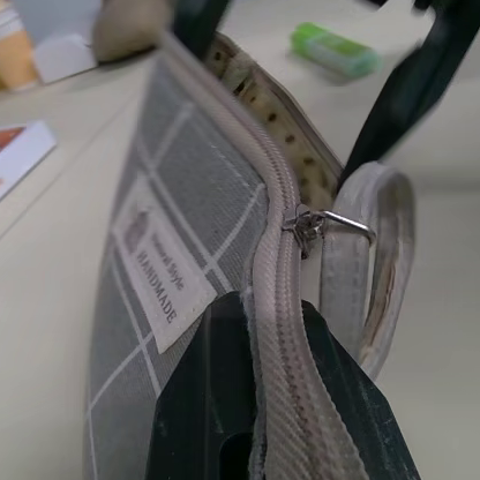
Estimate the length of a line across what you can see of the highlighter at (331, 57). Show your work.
Actual size ≈ 2.5 cm
Opposite edges: (327, 68), (341, 37)
Apparent size = √((341 − 327)² + (68 − 37)²) = 34 px
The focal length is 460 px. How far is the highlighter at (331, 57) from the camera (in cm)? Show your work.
Depth = focal length × actual size / apparent size = 460 × 2.5 / 34 = 33.8 cm
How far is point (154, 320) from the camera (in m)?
0.129
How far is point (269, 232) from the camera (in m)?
0.088
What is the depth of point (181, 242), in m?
0.127
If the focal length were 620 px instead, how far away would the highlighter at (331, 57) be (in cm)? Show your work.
Depth = focal length × actual size / apparent size = 620 × 2.5 / 34 = 45.6 cm
